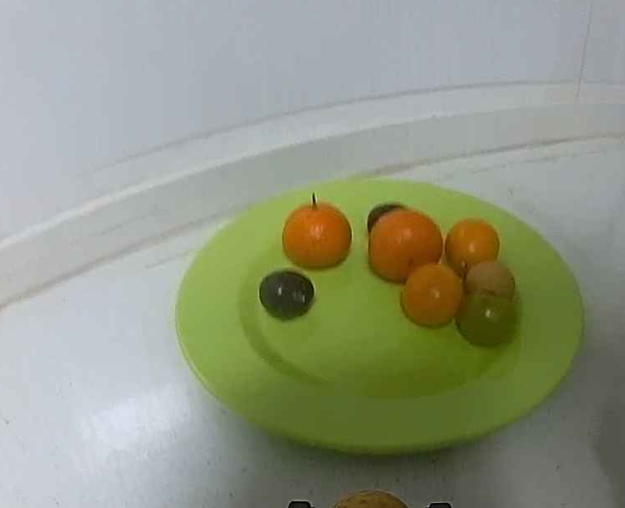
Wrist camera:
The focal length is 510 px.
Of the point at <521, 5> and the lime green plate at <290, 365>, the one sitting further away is the point at <521, 5>.
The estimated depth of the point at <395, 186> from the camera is 34.8cm.
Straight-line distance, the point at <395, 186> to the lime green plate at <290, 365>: 16.3cm.
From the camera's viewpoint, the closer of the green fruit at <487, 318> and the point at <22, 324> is the green fruit at <487, 318>.
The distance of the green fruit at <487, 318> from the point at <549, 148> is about 30.1cm.
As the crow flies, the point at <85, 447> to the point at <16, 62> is 23.2cm.
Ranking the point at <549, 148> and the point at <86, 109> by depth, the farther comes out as the point at <549, 148>.
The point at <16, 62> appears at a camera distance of 26.3cm.
